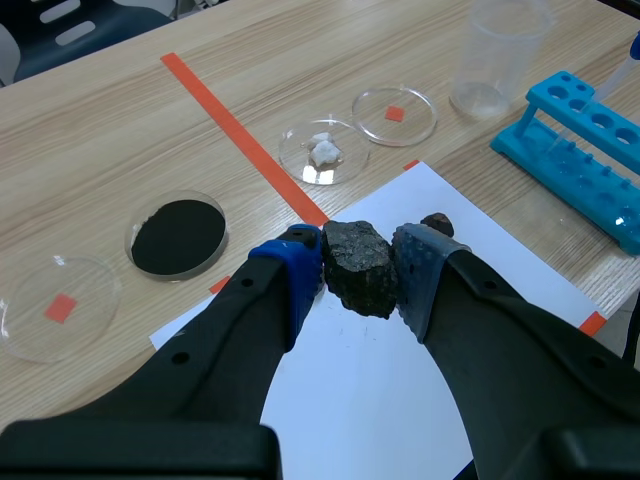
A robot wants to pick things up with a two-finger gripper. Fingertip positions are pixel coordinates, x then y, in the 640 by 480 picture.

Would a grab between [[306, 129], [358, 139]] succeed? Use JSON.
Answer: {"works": false, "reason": "slips"}

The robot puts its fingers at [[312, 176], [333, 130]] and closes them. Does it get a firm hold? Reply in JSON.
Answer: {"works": true}

